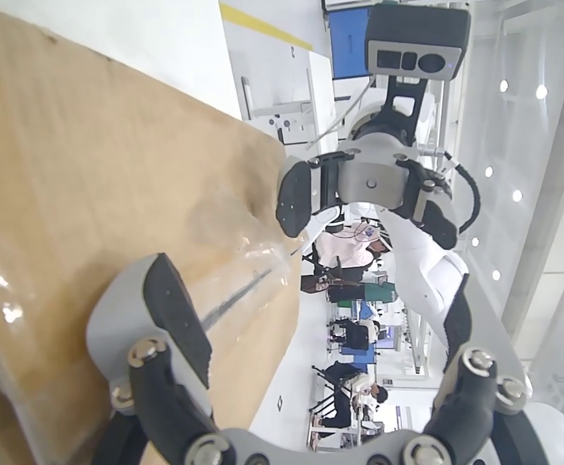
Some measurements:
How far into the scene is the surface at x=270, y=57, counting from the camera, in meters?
3.082
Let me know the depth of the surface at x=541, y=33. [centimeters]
533.9
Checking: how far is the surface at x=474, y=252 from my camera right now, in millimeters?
7154
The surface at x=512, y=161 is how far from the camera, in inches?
238.5
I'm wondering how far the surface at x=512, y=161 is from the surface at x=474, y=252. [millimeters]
2417
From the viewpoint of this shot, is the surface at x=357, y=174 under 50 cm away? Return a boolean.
True
